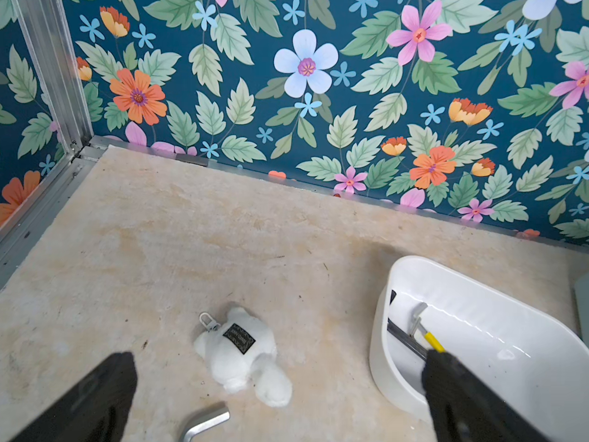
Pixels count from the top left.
Input: Approach-axis distance from fingertips to the small white plush toy, please.
[A] 23 centimetres
[B] 14 centimetres
[C] 9 centimetres
Output: B
Input: Do you need to move left to be aligned with the small white plush toy?
[A] Yes
[B] No
Output: A
